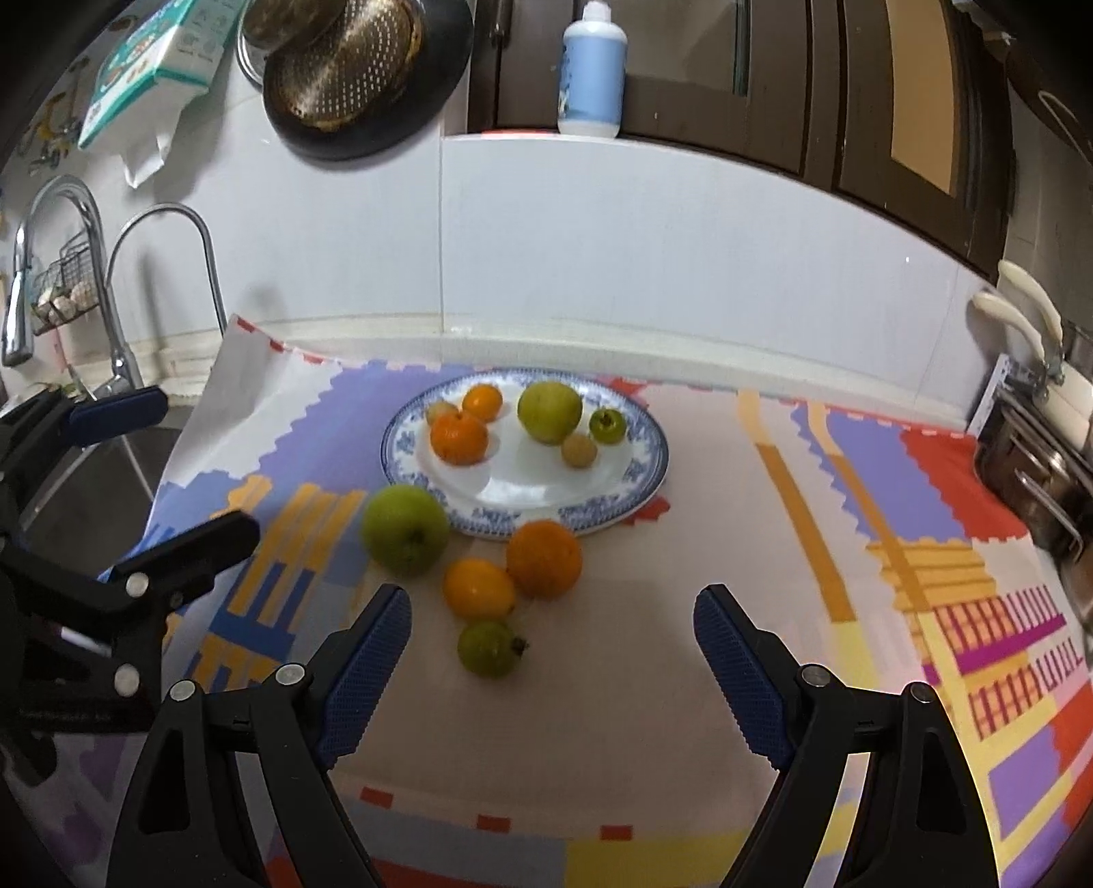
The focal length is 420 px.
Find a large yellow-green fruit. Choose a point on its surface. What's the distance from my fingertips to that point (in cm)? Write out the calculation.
Where the fingertips would meet: pixel (556, 585), depth ≈ 12.9 cm
Large yellow-green fruit: pixel (548, 408), depth ≈ 30.8 cm
Forward = object depth - fingertip depth = 30.8 - 12.9 = 17.9 cm
Right of the fingertips ≈ -0.5 cm
Down from the fingertips ≈ -8.1 cm
Total distance = √(forward² + right² + down²) = √(17.9² + (-0.5)² + (-8.1)²) = 19.7 cm
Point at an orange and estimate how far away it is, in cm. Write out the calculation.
Pixel: (544, 562)
Opposite edges: (544, 520), (544, 598)
Apparent size = 598 - 520 = 78 px
Actual size ≈ 4.0 cm
Distance from the camera = focal length · actual size / apparent size = 420 · 4.0 / 78 = 21.5 cm
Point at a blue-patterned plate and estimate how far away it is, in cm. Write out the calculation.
Pixel: (521, 482)
Opposite edges: (382, 462), (667, 442)
Apparent size = √((667 - 382)² + (462 - 442)²) = 286 px
Actual size ≈ 21.4 cm
Distance from the camera = focal length · actual size / apparent size = 420 · 21.4 / 286 = 31.4 cm
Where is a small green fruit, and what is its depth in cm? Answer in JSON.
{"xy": [491, 649], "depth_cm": 17.2}
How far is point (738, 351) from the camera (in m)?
0.395
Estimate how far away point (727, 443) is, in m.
0.352
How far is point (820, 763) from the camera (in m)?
0.045
